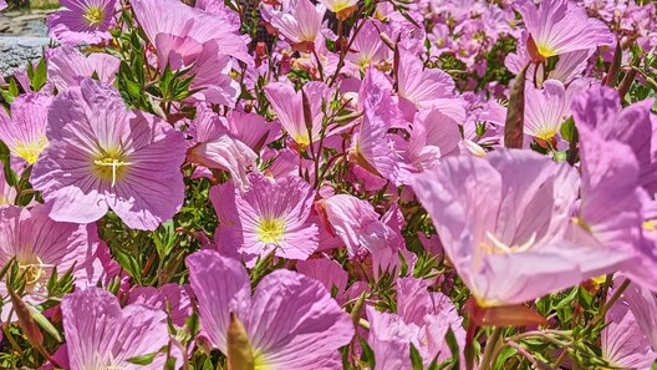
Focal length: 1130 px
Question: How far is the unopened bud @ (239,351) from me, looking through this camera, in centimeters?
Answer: Approx. 34.4 centimeters.

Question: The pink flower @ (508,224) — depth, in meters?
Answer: Approx. 0.343 meters.

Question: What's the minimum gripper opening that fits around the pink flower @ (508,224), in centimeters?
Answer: Approx. 5.7 centimeters.

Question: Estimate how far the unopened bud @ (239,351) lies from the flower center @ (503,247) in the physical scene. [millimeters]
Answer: Approx. 86 millimeters.

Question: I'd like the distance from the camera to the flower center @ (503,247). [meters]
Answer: Approx. 0.339 meters.

